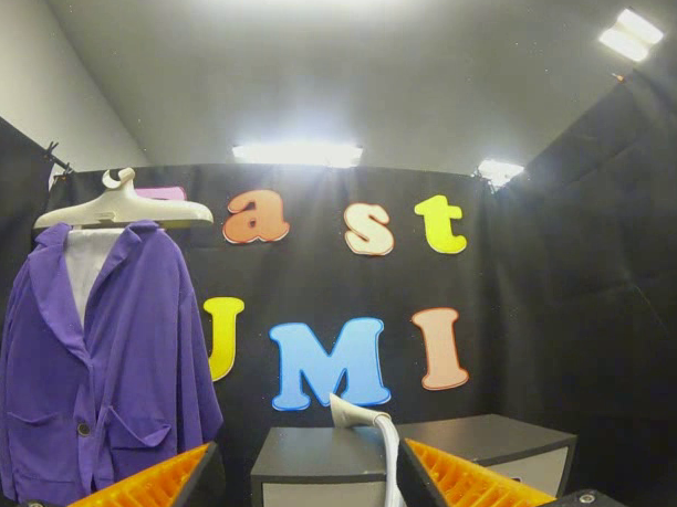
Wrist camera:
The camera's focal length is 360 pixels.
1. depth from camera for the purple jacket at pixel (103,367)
416 mm from the camera.
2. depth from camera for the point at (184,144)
2908 mm from the camera.
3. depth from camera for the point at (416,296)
1124 mm from the camera.
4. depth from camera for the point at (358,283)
1143 mm from the camera.
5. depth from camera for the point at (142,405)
409 mm from the camera.
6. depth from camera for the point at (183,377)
462 mm from the camera.
